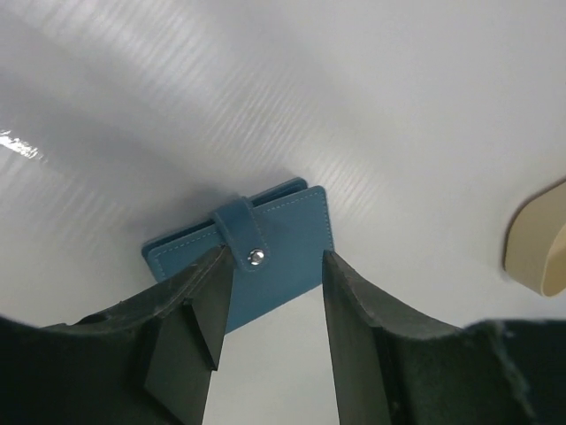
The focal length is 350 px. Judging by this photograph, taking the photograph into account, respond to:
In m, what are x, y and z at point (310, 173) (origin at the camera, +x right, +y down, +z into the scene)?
(0.015, -0.027, 0.217)

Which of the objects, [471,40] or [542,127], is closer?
[471,40]

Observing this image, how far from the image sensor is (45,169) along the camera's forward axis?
154 mm

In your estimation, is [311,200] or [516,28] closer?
[311,200]

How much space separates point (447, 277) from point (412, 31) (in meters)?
0.223

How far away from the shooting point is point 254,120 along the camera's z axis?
0.189 metres

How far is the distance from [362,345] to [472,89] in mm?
249

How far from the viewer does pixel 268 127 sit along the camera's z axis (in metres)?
0.194

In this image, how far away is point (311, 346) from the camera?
279 millimetres

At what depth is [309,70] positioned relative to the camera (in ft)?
0.629

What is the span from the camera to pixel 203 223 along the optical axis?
195mm

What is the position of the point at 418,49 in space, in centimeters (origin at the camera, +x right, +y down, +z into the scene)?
(8.4, -10.6, 21.9)

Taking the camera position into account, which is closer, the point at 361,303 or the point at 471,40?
the point at 361,303

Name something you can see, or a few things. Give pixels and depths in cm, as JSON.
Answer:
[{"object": "card holder", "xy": [287, 226], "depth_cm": 20.4}]

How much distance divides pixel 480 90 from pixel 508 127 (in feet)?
0.181

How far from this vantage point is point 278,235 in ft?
0.666

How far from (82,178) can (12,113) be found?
3.6 centimetres

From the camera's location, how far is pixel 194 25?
15.9 cm
